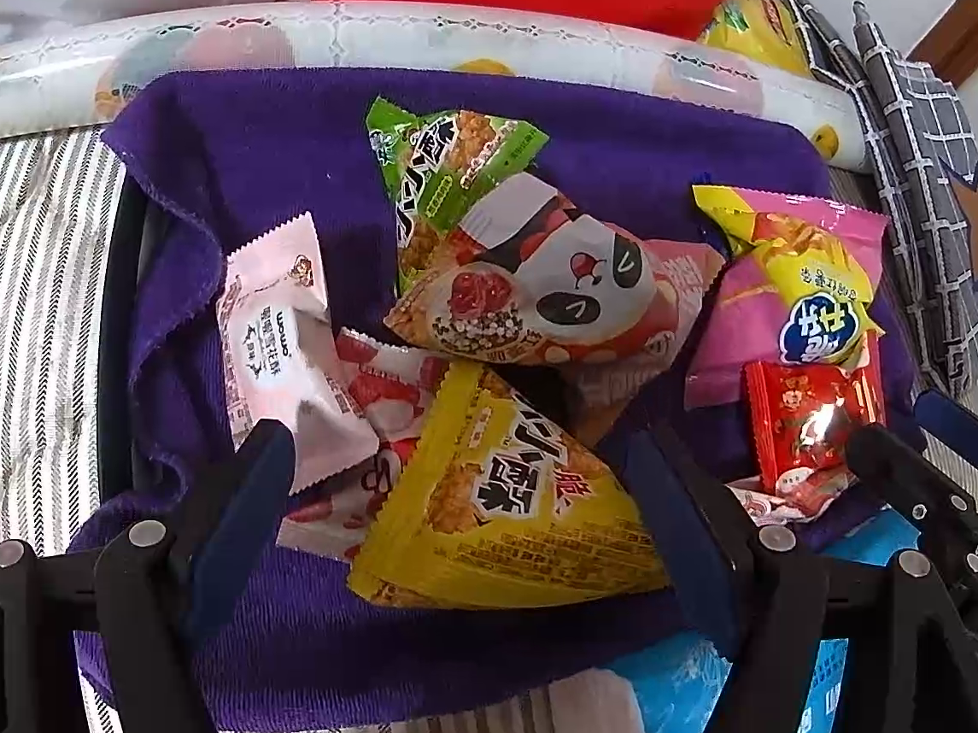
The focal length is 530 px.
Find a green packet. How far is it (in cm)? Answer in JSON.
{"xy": [440, 161], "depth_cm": 15.0}
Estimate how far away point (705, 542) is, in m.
0.072
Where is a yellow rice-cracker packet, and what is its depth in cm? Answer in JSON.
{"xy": [501, 513], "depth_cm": 11.6}
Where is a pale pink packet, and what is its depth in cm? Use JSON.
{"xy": [273, 304], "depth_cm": 13.8}
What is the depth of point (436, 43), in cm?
19.1
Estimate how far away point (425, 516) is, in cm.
11.4
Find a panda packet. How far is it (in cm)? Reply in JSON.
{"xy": [529, 281], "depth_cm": 13.2}
